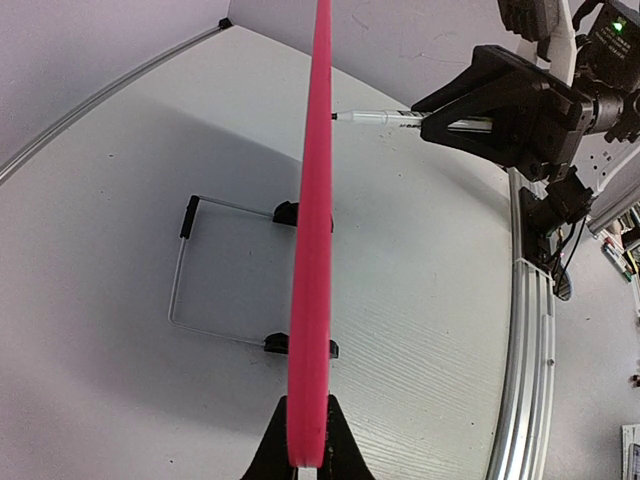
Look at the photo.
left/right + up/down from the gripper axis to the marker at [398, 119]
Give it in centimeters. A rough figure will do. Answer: Go 5 centimeters to the right and 7 centimeters up.
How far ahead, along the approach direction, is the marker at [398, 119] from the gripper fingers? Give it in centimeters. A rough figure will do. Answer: I'd say 13 centimeters.
